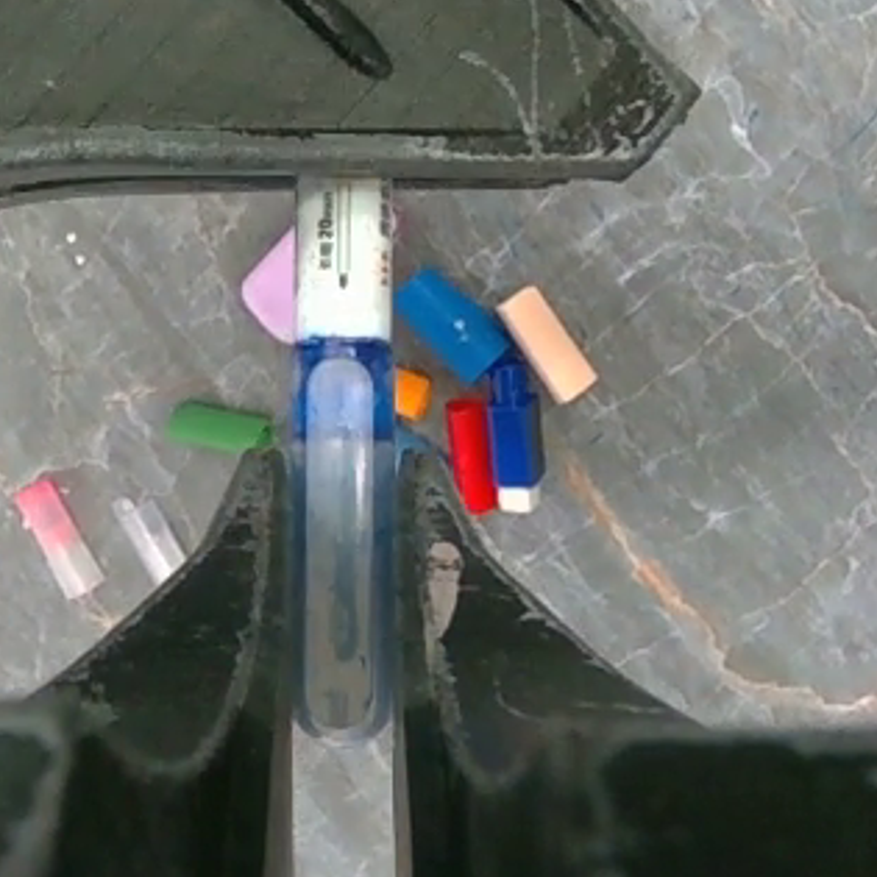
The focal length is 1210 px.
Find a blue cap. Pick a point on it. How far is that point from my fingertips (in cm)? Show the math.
Where the fingertips would meet: pixel (350, 480), depth ≈ 14.9 cm
Blue cap: pixel (449, 324), depth ≈ 31.4 cm
Forward = object depth − fingertip depth = 31.4 − 14.9 = 16.5 cm
Right of the fingertips ≈ 2.3 cm
Down from the fingertips ≈ -2.0 cm
Total distance = √(forward² + right² + down²) = √(16.5² + 2.3² + (-2.0)²) = 16.8 cm
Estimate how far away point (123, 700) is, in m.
0.077
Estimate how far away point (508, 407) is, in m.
0.313
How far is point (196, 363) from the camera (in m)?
0.361
